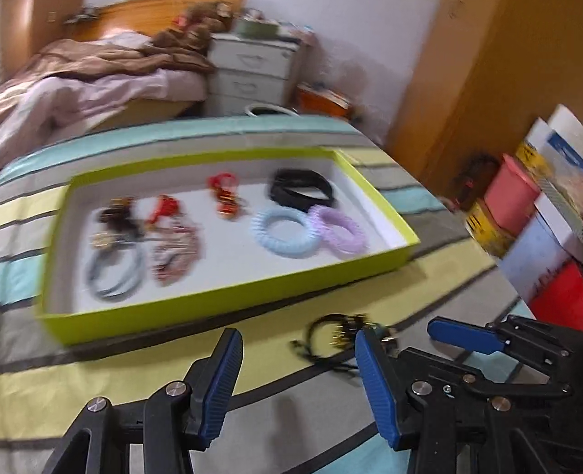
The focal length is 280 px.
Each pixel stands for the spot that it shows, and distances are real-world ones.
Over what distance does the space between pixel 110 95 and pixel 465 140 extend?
46.78 inches

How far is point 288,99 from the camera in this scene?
127.7 cm

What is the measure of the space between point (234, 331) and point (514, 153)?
1140 mm

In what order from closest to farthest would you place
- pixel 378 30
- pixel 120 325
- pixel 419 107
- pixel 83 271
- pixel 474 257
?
pixel 120 325, pixel 83 271, pixel 474 257, pixel 419 107, pixel 378 30

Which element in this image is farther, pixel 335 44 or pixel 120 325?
pixel 335 44

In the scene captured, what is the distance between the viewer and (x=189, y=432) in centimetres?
5.9

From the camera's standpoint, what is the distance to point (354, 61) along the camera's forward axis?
135.4 cm

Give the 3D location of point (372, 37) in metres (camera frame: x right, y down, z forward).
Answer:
(0.440, -1.141, 1.243)

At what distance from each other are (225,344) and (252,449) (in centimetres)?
7.0

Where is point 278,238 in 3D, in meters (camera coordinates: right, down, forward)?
(-0.011, 0.001, 0.227)

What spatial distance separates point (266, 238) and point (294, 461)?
0.156 metres

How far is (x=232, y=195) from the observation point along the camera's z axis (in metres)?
0.239

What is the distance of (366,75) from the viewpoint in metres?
1.401

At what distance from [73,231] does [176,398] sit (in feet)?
0.637

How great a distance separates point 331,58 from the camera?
134.8cm

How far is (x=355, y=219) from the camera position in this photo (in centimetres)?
27.0

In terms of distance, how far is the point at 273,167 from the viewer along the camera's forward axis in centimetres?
28.6

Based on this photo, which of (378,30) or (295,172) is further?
(378,30)

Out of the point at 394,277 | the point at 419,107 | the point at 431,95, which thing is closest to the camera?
the point at 394,277

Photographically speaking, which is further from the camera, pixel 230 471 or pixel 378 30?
pixel 378 30

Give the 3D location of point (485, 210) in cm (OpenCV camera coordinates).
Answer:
(68.1, -10.9, 82.0)

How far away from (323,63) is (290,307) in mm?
1578

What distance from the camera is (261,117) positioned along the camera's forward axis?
40.8 centimetres
